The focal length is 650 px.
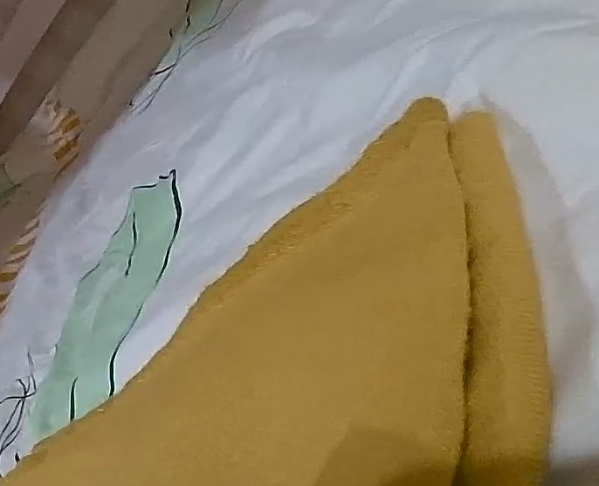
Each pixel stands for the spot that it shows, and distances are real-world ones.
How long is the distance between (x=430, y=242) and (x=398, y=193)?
0.024 metres

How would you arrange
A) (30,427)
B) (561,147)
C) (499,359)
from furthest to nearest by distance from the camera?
1. (30,427)
2. (561,147)
3. (499,359)

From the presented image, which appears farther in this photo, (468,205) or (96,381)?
(96,381)

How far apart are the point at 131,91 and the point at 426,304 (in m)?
0.817

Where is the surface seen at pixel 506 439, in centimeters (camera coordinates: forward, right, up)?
(11.1, 3.9, -3.5)

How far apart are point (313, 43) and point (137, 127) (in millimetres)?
358

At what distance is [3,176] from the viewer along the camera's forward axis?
1.119m

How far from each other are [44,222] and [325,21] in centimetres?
63.3

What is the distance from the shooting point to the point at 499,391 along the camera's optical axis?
0.119m

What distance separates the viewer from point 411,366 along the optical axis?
129 millimetres

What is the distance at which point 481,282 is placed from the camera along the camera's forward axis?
13.8cm

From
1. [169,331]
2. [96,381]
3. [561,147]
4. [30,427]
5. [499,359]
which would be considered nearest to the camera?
[499,359]

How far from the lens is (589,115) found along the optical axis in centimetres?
14.6

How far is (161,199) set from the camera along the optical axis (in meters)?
0.417

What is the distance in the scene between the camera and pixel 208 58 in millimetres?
563

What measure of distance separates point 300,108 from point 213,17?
0.404 metres

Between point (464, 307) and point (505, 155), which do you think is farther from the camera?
point (505, 155)

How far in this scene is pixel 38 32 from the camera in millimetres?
1037

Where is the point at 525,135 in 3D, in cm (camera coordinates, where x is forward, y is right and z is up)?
(16.2, 5.9, 2.9)

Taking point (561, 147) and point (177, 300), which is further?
point (177, 300)

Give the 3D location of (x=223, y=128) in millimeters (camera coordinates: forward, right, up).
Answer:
(385, -44, 69)

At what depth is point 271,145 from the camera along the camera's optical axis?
307 mm

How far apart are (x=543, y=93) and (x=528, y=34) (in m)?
0.031
